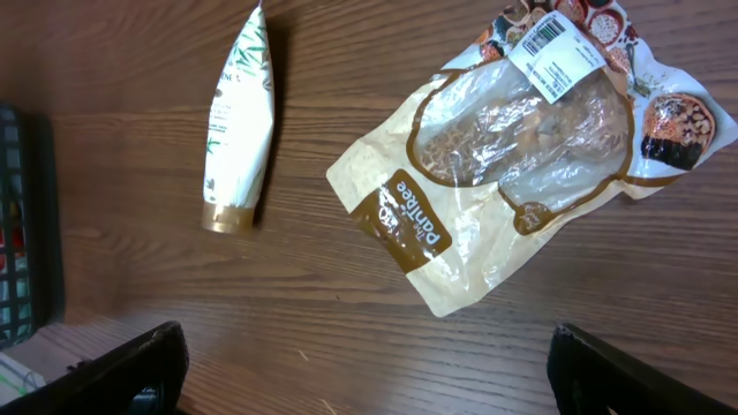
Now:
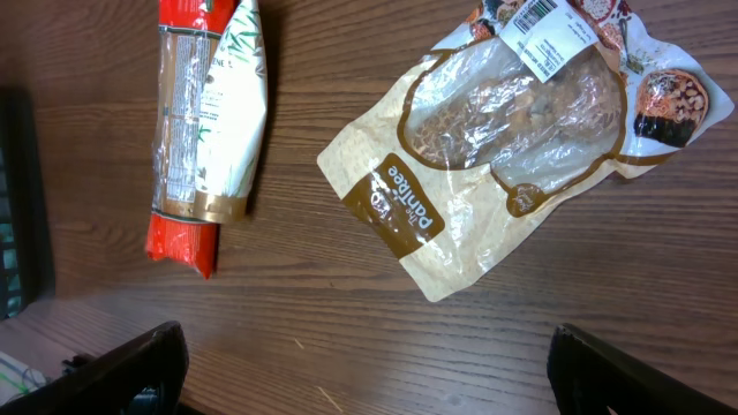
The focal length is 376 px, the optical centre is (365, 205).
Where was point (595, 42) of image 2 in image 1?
[603, 65]
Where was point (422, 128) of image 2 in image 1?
[431, 145]
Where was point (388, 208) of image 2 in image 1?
[395, 222]
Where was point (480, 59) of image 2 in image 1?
[489, 79]
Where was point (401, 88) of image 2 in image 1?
[411, 105]
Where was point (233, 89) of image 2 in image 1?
[241, 102]
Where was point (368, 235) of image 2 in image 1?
[375, 249]
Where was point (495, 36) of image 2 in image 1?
[504, 57]
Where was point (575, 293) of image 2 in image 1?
[582, 312]
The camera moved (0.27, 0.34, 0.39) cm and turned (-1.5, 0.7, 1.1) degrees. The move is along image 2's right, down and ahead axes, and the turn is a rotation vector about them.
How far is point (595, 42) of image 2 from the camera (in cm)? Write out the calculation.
In image 1: (603, 65)
Lens distortion: small
Without the rotation = (603, 65) rotated by (1.5, -0.7, -1.1) degrees = (596, 50)
Shift in y = 50 - 42 = 8 px, too small to triangulate
Estimated depth ≈ 21.6 cm
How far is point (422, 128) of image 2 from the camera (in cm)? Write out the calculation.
In image 1: (431, 145)
Lens distortion: small
Without the rotation = (431, 145) rotated by (1.5, -0.7, -1.1) degrees = (425, 134)
Shift in y = 134 - 128 = 6 px, too small to triangulate
Estimated depth ≈ 26.9 cm
